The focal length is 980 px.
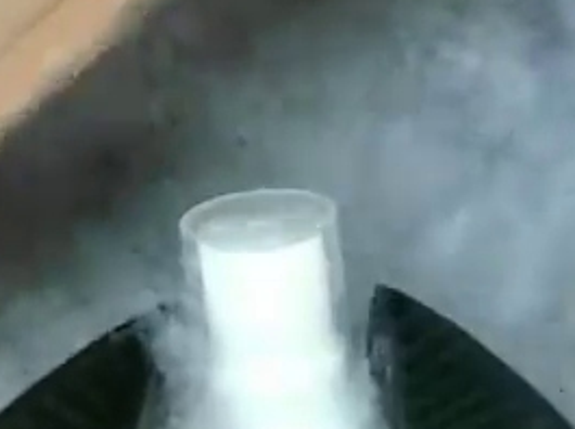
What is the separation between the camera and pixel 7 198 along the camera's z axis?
0.414 feet

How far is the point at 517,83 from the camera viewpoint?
12.1cm

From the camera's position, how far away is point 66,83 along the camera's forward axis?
0.121m

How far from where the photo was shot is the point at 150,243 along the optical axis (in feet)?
0.424

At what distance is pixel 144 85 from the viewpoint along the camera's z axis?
120 millimetres

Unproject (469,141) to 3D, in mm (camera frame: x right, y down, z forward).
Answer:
(23, -9, 124)

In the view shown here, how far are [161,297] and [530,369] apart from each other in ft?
0.170

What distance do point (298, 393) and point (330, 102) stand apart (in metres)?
0.036

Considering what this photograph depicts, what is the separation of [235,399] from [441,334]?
2.6 cm

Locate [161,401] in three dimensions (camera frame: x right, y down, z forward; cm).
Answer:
(-1.5, 2.3, 12.0)

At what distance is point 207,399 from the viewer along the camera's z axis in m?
0.118

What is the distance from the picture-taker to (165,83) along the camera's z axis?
0.120 metres

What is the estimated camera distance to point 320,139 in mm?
124

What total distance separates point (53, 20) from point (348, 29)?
0.035m

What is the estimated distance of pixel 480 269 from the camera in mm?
131

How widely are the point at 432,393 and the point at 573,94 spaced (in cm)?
4.1

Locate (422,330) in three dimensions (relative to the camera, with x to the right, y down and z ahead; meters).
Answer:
(0.016, 0.014, 0.120)

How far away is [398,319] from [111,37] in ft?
0.163
